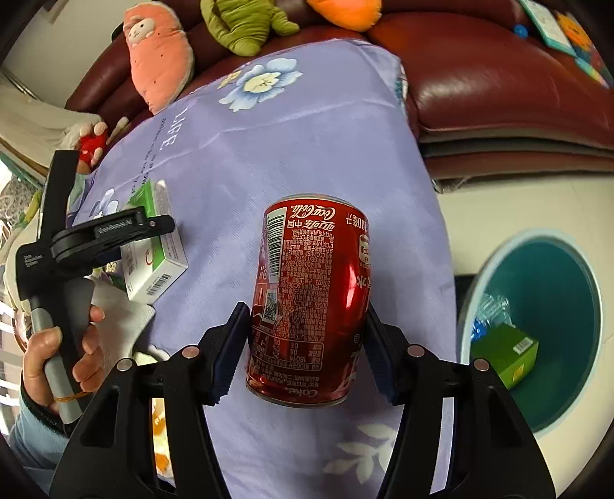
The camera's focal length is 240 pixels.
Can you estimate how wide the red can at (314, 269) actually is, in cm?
5.3 cm wide.
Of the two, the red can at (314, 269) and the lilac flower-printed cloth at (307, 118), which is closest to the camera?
It looks like the red can is nearer.
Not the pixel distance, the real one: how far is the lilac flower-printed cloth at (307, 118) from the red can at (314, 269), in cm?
They're about 18.7 cm apart.
